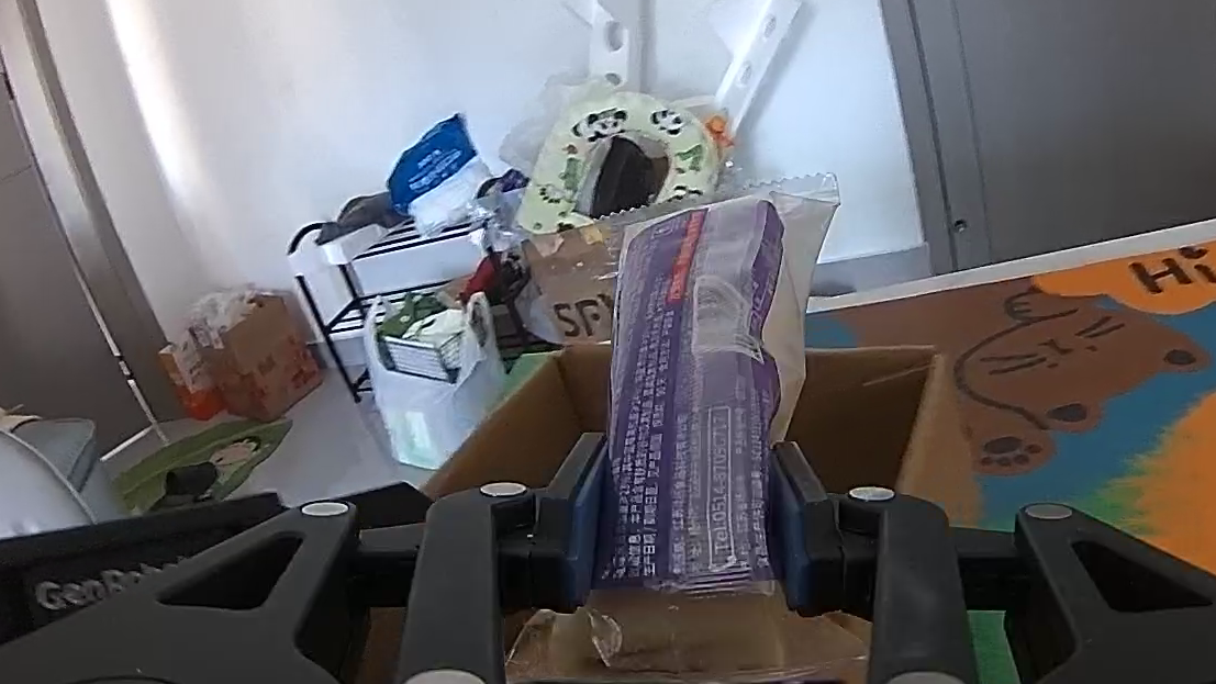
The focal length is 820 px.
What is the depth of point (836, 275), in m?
1.929
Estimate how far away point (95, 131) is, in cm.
200.3
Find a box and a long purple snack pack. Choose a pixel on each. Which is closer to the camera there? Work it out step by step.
Box: at (264, 366), depth ≈ 212.6 cm
Long purple snack pack: at (696, 376), depth ≈ 13.3 cm
Depths: 13.3 < 212.6
Closer to the camera: long purple snack pack
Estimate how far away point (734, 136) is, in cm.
173.2
